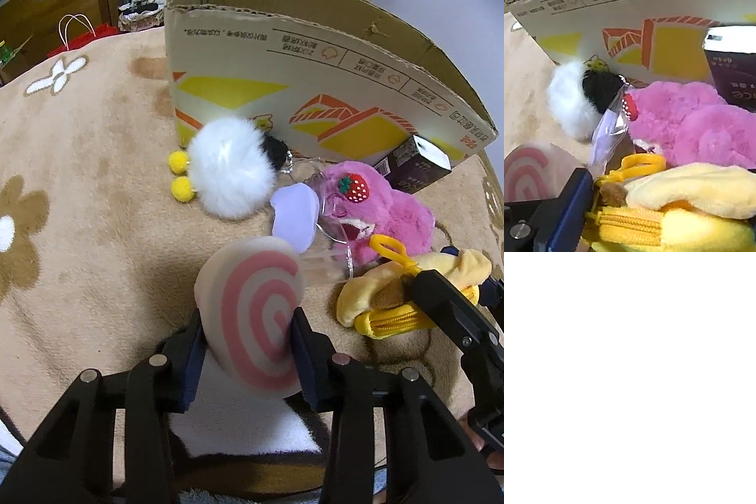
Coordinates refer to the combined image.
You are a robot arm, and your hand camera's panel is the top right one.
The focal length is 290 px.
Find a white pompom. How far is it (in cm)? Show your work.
Location: (570, 108)
Edge pixels: (560, 126), (595, 69)
Span in the image = sqrt((595 - 560)^2 + (126 - 69)^2) = 67 px
Real span: about 5.3 cm
Distance from the camera = focal length * real span / span in the image = 290 * 5.3 / 67 = 22.9 cm
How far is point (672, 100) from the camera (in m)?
0.171
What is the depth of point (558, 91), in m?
0.218
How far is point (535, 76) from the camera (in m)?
0.313
